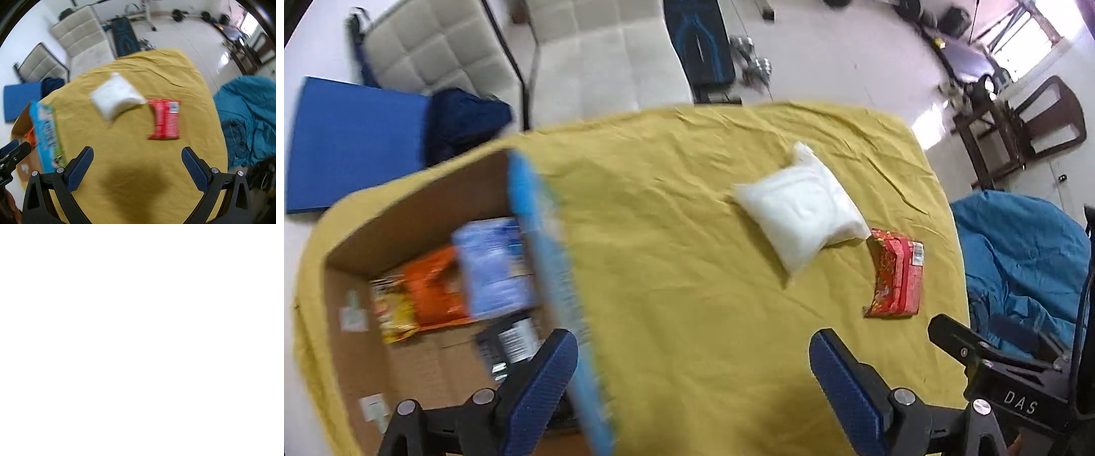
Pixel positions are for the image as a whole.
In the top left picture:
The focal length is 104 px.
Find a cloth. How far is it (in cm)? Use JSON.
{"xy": [138, 152], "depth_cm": 25.9}
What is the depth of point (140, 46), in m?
1.120
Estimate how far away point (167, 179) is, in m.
0.234
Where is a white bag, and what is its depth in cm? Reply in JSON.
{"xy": [115, 97], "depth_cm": 25.8}
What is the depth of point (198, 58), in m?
1.080
